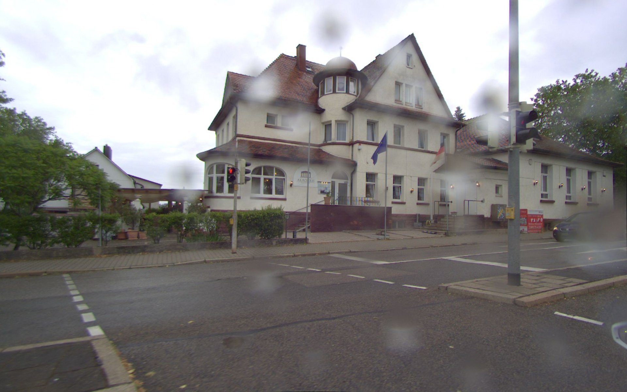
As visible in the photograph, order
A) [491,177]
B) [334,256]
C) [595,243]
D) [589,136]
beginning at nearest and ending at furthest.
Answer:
[334,256]
[595,243]
[491,177]
[589,136]

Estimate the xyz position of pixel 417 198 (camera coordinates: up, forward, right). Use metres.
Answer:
(0.02, 24.12, 7.62)

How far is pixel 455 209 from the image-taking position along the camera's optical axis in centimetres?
2182

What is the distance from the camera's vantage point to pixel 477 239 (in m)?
15.9

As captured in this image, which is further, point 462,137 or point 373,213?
point 462,137

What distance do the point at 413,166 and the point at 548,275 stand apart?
18.0m

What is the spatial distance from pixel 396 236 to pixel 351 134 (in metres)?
8.29

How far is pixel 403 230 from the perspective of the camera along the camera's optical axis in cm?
1822

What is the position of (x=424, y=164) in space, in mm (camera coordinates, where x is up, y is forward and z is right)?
(2430, 24089, 8150)

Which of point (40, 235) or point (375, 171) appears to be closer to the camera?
point (40, 235)

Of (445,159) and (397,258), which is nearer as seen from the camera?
(397,258)

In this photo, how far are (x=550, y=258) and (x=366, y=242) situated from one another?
6.80 m

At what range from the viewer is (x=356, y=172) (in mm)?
21391

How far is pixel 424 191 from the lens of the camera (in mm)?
24308

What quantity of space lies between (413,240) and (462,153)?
8.97m

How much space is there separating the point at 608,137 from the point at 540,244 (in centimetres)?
2962

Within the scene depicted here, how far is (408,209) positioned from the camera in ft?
76.4

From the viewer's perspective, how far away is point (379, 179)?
72.7 ft

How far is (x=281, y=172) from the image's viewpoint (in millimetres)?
20208

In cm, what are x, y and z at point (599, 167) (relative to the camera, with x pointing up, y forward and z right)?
(242, 2588, 2286)

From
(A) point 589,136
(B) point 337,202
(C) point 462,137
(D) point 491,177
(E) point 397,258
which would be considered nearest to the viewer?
(E) point 397,258

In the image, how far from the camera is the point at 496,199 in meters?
20.6

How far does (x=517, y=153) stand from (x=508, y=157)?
15 cm
